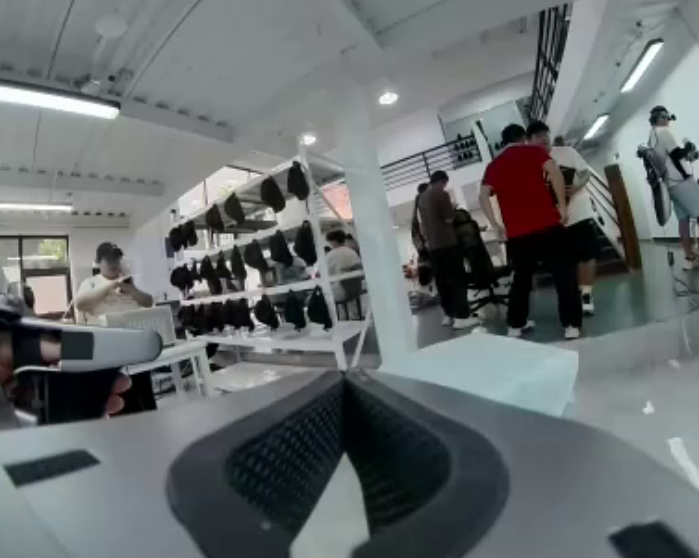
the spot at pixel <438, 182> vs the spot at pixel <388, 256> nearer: spot at pixel <388, 256>
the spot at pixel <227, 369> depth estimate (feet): 10.2
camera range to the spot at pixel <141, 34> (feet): 4.1
